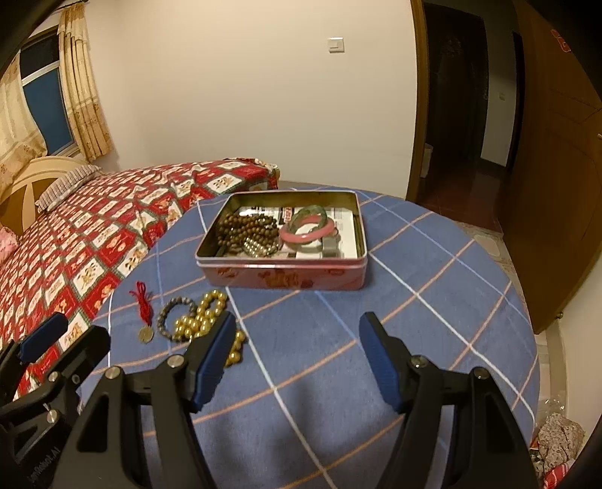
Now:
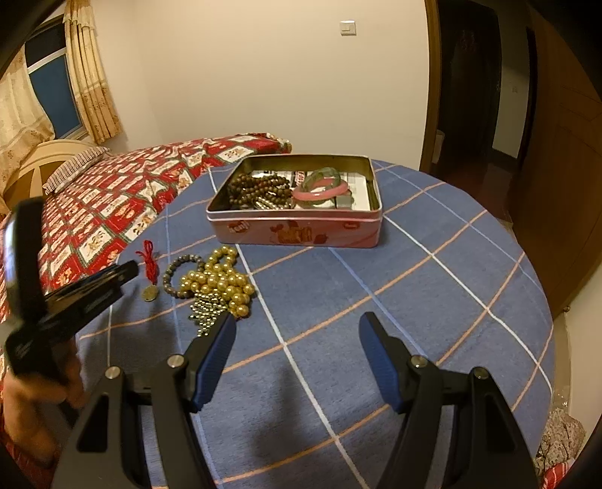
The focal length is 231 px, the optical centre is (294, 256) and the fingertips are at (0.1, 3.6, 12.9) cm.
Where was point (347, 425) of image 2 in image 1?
[333, 459]
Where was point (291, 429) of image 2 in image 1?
[283, 463]
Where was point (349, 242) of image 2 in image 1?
[335, 285]
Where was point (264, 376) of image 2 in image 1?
[257, 417]
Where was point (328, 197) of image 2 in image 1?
[315, 238]
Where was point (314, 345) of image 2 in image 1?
[301, 389]
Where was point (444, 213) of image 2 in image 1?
[431, 248]
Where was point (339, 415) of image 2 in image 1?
[326, 451]
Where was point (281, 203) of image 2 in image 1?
[268, 244]
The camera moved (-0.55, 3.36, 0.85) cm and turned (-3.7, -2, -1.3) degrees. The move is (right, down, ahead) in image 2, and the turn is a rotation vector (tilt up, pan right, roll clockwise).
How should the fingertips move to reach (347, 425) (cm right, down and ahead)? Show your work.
Same point in image 1: (333, 459)
Lens distortion: large, but it has little effect on this depth
With the camera's turn undone = (333, 459) rotated by (3.7, 2, 1.3) degrees = (335, 436)
Disparity in x = 335 - 347 = -12 px
Pixels from centre = 335 - 294 = 41 px
Depth = (focal length * move right - pixels from centre * move ahead) / disparity = (231 * (-0.55) - 41 * 0.85) / (-12) = (-127.05 - 34.85) / (-12) = -161.9 / (-12) = 13.5 cm
Right of the camera ~ 4.0 cm
Down from the camera ~ 12.6 cm
Offset = (right, down, depth) - fingertips = (4.0, 12.6, 13.5) - (0.1, 3.6, 12.9) = (3.9, 9.0, 0.6) cm
Would the fingertips close on that exact spot? no
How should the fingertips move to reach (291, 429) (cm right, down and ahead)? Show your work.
Same point in image 1: (283, 463)
Lens distortion: too large to triangulate
Estimated depth ~ 13.1 cm
Right of the camera ~ -0.2 cm
Down from the camera ~ 12.3 cm
Offset = (right, down, depth) - fingertips = (-0.2, 12.3, 13.1) - (0.1, 3.6, 12.9) = (-0.3, 8.7, 0.2) cm
Would the fingertips close on that exact spot? no
